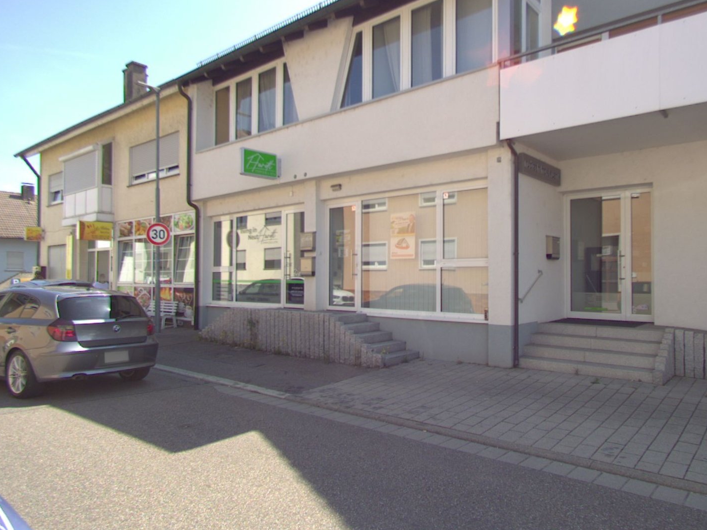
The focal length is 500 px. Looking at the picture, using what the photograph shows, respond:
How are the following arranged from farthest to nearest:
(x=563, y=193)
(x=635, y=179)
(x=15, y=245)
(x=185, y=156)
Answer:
(x=15, y=245) → (x=185, y=156) → (x=563, y=193) → (x=635, y=179)

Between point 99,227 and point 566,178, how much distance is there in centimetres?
1492

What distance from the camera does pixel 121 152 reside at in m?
17.5

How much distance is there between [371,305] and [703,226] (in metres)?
6.04

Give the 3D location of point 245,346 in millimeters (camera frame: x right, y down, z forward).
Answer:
(-2236, 1645, 10704)

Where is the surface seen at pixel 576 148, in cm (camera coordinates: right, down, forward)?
(376, -190, 811)

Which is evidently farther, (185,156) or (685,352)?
(185,156)

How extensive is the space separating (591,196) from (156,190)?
41.1 ft

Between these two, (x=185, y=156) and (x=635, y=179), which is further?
(x=185, y=156)

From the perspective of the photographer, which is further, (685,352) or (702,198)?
(702,198)

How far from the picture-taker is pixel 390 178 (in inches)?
374

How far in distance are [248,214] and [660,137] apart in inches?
362

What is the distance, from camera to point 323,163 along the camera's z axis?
10.2m

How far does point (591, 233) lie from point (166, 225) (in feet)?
38.9

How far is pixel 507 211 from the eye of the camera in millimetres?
7668

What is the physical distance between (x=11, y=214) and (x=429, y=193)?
38350 mm

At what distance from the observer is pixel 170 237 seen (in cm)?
1364

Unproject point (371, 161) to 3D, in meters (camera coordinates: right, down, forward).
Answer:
(0.36, -1.89, 9.35)

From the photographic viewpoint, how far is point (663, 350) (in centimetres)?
676

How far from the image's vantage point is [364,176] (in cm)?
995

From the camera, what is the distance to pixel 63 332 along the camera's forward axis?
666 centimetres

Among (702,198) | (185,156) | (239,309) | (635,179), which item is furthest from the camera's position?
(185,156)

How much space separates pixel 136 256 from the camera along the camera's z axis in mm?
16930
